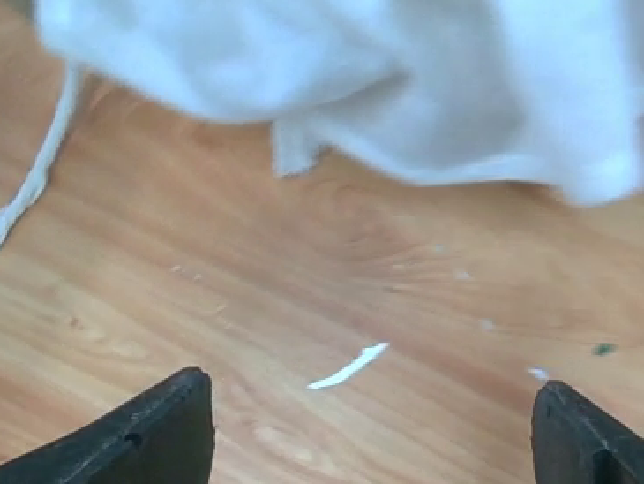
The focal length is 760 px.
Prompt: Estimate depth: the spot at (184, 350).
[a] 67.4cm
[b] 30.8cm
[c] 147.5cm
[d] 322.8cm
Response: b

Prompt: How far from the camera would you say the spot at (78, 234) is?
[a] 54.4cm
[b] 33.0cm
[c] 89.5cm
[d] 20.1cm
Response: b

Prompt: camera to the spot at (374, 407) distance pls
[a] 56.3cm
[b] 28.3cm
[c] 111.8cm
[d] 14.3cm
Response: b

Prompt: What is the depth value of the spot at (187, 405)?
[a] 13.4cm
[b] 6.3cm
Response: a

